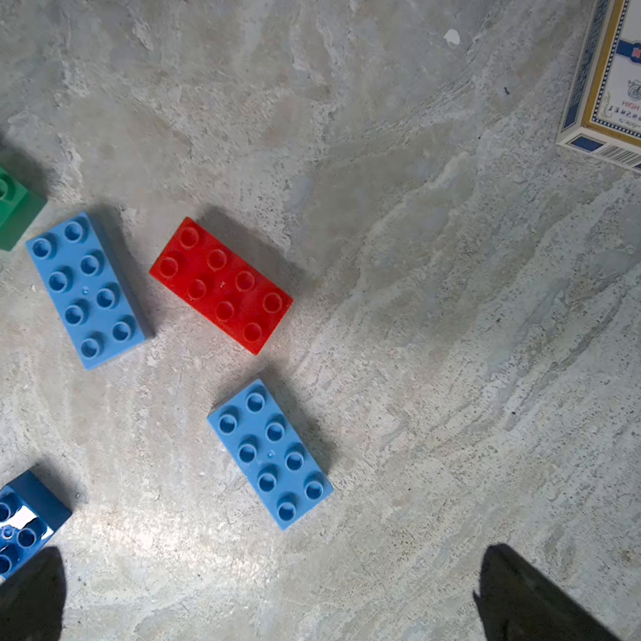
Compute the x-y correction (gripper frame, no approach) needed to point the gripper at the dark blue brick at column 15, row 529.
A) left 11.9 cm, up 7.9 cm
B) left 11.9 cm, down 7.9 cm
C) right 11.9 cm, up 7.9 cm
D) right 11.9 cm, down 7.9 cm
B
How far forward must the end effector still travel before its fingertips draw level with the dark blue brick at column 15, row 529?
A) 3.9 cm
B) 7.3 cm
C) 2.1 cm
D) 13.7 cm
B
